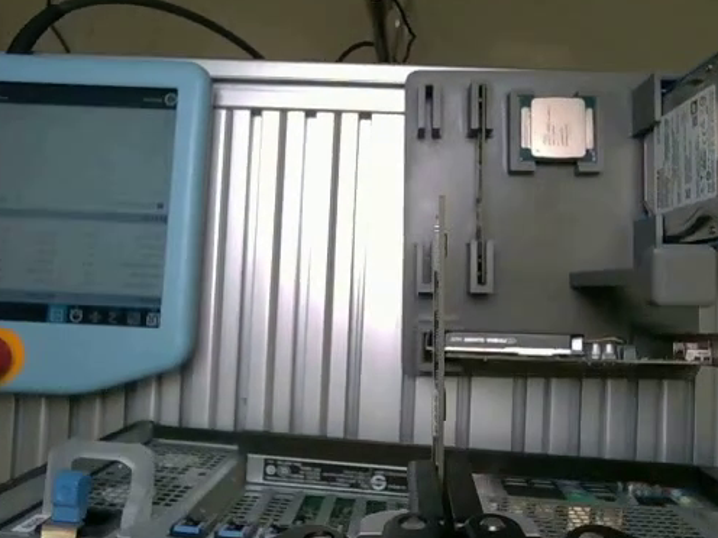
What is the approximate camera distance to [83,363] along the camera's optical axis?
0.38m

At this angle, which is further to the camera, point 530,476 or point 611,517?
point 530,476

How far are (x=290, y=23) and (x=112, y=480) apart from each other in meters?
1.18

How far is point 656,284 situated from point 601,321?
5.46 inches

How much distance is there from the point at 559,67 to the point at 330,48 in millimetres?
513

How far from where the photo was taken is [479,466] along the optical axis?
381 millimetres

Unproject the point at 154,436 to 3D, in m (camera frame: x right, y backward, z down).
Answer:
(-0.144, -0.411, 0.118)

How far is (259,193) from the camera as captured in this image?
41.9 centimetres

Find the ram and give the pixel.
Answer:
(439, 347)

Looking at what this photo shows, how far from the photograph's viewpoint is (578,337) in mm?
320

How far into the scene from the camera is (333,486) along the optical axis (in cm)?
38.7

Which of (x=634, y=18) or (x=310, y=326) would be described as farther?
(x=634, y=18)

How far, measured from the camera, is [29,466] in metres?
0.42

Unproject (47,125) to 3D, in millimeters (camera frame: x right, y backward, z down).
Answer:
(-214, -401, -99)

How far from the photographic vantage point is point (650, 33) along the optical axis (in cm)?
122.3

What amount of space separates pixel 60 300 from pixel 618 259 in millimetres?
383

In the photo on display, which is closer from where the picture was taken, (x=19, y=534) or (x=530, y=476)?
(x=19, y=534)

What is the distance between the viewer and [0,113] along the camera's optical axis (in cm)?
40.4
